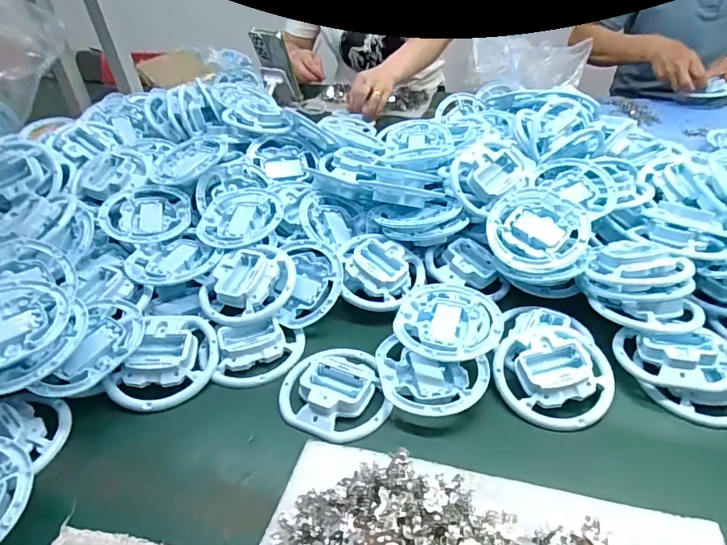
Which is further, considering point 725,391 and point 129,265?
point 129,265

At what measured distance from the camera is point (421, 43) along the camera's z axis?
1.00 metres

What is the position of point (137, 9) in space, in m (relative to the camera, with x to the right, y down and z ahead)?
(-0.692, -0.811, 1.503)

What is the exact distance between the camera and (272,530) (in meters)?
0.34

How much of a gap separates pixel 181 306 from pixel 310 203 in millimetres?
192

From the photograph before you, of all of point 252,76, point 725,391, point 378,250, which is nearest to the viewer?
point 725,391

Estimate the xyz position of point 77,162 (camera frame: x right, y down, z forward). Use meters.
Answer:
(-0.402, -0.155, 0.693)

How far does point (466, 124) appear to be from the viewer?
2.455 feet

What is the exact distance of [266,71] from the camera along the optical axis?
43.53 inches

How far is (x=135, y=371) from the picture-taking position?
1.502ft

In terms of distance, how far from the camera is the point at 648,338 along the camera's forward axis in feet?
1.47

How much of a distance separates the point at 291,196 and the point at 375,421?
32.7 cm

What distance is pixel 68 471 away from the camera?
0.39 meters

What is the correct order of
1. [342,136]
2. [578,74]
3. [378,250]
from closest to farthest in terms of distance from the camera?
[378,250], [342,136], [578,74]

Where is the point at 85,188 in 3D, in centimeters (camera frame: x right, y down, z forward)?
(-36.1, -11.0, 64.1)

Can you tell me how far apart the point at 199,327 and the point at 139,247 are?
15.2cm

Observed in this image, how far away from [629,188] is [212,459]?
1.831ft

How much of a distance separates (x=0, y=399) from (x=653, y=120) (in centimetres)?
115.1

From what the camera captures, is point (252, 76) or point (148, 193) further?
point (252, 76)

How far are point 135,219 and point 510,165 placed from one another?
47.3 centimetres

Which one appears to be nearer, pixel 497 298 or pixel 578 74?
pixel 497 298

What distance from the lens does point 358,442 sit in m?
0.40

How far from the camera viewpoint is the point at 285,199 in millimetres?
619
